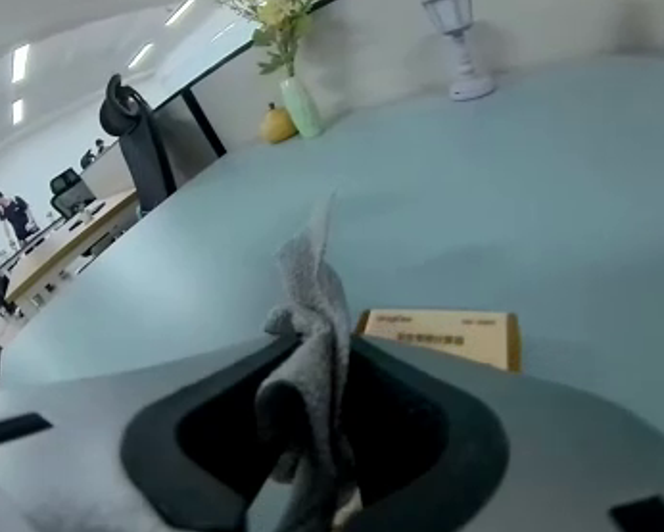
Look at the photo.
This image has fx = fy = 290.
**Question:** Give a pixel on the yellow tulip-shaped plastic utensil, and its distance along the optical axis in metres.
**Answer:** not in the image

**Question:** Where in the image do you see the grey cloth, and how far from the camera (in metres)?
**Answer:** (x=315, y=352), 0.091 metres

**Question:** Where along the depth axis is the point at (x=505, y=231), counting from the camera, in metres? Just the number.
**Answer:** 0.184

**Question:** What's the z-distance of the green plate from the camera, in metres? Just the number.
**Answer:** green plate not found

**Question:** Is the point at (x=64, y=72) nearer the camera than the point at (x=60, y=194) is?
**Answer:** no

